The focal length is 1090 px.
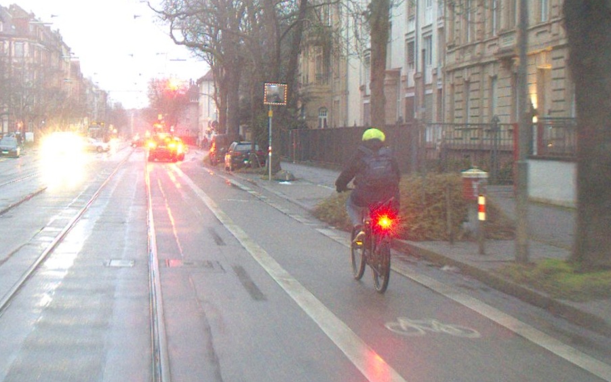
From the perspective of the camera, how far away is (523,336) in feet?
31.2

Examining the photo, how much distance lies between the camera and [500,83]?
47.5m

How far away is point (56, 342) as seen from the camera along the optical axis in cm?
816

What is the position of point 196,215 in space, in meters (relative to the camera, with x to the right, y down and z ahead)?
(-2.23, 0.48, 22.50)

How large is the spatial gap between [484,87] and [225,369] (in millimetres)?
43334

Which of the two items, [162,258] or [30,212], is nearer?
[162,258]

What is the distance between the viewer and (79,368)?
7302 millimetres

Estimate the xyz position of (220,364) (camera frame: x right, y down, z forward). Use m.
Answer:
(-0.59, 1.15, 7.62)

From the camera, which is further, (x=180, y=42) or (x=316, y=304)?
(x=180, y=42)

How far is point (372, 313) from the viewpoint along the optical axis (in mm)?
10210

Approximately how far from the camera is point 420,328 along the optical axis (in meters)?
9.73

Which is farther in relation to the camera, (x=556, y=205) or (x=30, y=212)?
(x=556, y=205)

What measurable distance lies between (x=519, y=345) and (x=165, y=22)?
5415 cm

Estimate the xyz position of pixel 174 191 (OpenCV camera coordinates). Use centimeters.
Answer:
(-375, 2, 3133)

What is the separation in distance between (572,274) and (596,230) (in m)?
0.52

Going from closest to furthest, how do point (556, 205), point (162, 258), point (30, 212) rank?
1. point (162, 258)
2. point (30, 212)
3. point (556, 205)

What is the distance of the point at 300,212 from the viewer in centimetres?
2526

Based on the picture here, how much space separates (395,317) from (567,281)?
235 cm

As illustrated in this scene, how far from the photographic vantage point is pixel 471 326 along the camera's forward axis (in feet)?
32.2

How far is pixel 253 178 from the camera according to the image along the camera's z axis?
41.3 m

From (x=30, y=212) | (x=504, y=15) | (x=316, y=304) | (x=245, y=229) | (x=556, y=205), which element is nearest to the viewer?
(x=316, y=304)

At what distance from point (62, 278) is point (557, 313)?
5.24m

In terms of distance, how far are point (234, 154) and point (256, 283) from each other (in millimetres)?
41474
